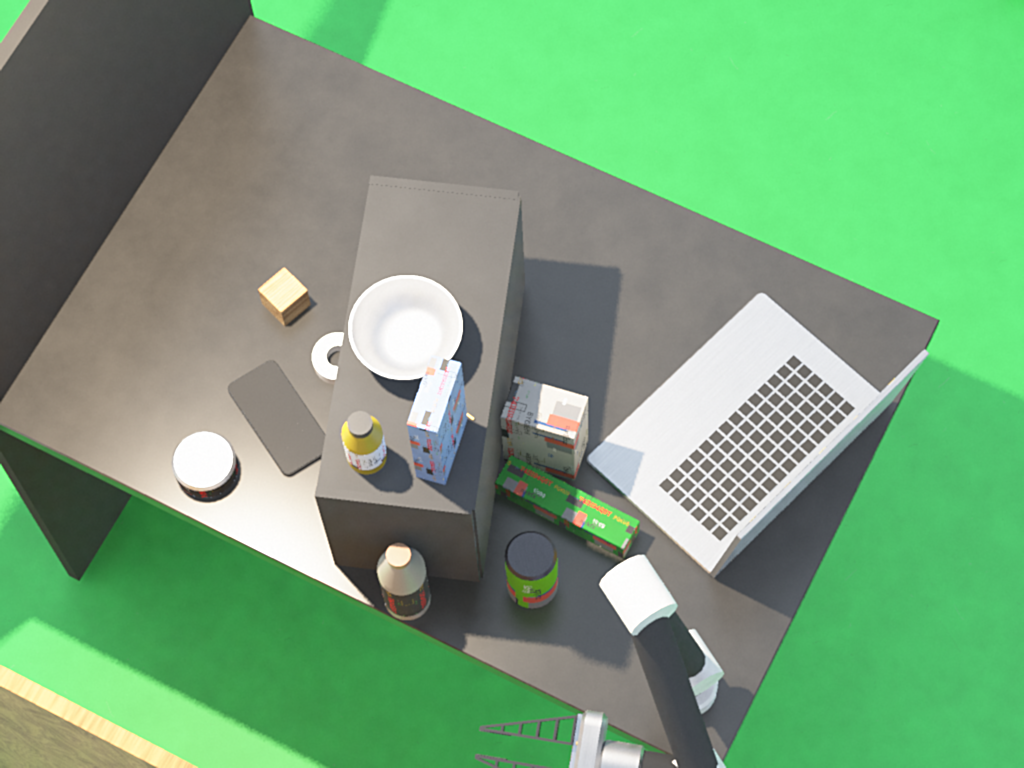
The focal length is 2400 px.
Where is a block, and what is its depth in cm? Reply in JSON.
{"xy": [284, 296], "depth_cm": 324.6}
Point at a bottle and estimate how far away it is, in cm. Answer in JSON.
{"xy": [364, 443], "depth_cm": 284.0}
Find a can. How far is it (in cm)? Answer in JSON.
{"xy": [205, 464], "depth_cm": 316.6}
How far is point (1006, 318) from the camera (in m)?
3.990
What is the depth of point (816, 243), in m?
4.053
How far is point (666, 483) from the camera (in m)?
3.163
